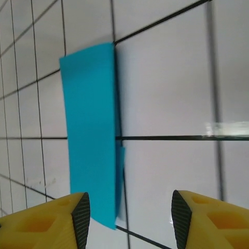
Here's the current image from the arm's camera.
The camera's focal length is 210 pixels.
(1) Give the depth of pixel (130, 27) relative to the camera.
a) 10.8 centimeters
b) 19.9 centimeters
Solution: b
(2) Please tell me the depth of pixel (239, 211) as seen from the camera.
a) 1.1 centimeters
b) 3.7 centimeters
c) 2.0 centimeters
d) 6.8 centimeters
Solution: d
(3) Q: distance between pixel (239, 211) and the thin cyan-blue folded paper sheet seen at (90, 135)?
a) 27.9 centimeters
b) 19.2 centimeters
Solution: b
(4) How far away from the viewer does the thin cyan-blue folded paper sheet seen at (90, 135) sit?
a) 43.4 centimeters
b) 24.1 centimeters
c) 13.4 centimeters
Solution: b
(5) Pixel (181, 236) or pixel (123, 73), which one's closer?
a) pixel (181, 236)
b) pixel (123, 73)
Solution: a
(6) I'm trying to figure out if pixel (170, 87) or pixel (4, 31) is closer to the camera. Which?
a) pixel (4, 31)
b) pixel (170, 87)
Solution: b
